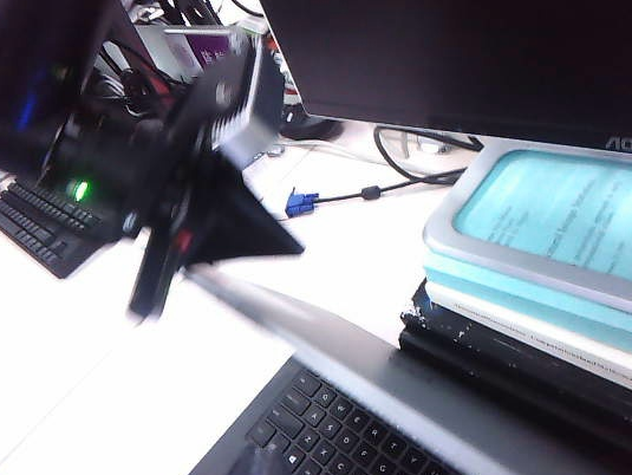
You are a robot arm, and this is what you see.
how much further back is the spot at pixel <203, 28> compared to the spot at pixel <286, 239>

483 millimetres.

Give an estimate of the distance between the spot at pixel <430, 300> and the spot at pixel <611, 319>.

142 millimetres.

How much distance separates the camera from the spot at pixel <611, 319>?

335 millimetres.

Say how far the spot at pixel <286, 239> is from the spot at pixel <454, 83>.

146 millimetres.

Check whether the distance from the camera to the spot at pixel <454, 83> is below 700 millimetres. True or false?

True.

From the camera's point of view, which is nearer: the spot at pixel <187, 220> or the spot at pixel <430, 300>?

The spot at pixel <187, 220>.

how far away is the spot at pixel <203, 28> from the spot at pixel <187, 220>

617 millimetres.

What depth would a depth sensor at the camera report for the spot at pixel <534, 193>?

424 millimetres.

